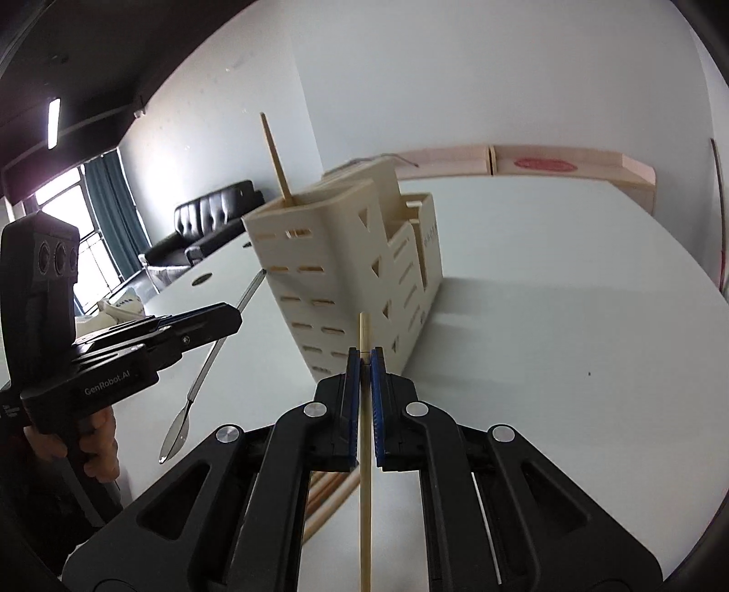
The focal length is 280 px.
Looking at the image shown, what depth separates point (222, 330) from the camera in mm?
130

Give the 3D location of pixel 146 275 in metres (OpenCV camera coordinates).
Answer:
(-3.403, -0.210, 3.453)

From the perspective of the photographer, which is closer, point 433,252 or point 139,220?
point 433,252

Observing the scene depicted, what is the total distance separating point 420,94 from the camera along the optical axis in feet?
3.730

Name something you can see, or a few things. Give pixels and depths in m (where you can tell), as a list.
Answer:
- table (569, 342): 0.207 m
- cream holder (346, 273): 0.161 m
- chopstick (364, 455)

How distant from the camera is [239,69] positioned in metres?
1.553

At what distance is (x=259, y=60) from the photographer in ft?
4.781

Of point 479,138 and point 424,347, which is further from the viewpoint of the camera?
point 479,138

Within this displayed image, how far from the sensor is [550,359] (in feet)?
0.656

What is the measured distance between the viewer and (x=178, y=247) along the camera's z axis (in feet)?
8.401

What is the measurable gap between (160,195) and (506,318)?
13.388ft

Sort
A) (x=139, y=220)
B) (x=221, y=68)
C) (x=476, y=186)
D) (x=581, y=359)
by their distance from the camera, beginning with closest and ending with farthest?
(x=581, y=359), (x=476, y=186), (x=221, y=68), (x=139, y=220)

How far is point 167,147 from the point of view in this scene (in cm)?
236.0

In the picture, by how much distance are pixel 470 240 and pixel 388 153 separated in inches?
46.34

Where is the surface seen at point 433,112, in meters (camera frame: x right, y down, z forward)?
(0.357, -0.884, 1.166)

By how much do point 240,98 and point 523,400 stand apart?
97.88 inches

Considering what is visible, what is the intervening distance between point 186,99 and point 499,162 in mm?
2853

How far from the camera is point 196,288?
0.520 m
